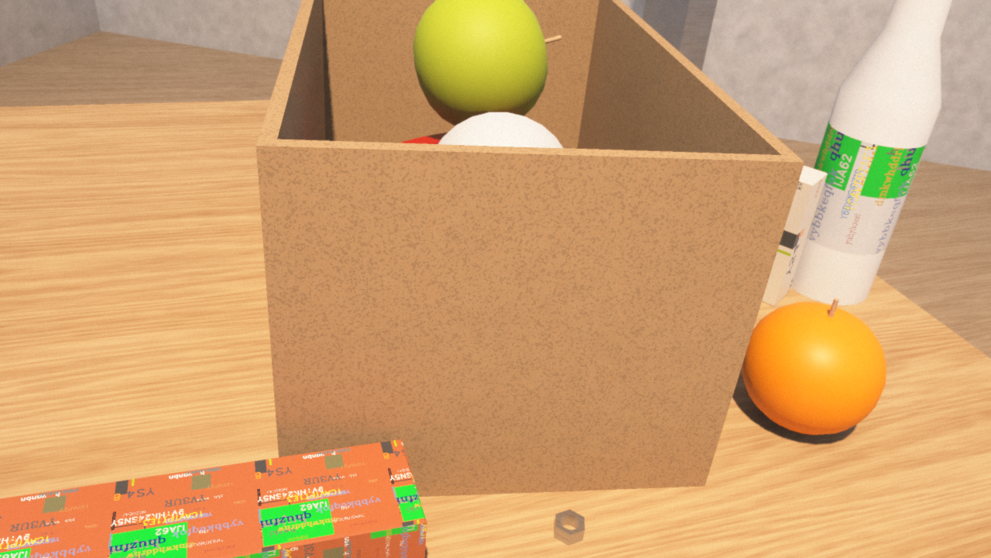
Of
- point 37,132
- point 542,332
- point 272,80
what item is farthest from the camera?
point 272,80

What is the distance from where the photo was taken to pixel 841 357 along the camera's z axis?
39.2 centimetres

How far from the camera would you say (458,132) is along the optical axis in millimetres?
335

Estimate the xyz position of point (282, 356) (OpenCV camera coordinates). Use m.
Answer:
(-0.084, 0.031, 0.317)

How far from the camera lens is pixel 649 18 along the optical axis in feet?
5.406

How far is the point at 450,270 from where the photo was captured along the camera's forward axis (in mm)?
306

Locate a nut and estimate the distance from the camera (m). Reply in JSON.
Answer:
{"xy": [571, 521], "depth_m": 0.359}

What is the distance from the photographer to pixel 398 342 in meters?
0.321

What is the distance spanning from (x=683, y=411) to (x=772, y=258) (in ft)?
0.272

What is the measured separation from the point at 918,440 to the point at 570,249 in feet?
0.838

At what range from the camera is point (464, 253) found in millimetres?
303

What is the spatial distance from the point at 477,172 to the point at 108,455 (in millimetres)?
229

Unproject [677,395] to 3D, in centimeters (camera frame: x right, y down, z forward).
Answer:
(8.1, 5.2, 35.6)

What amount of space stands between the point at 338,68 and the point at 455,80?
0.162 meters

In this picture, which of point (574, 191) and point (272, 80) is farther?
point (272, 80)

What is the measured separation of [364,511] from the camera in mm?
307

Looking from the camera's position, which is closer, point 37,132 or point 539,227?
point 539,227

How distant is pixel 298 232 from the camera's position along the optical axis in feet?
0.949
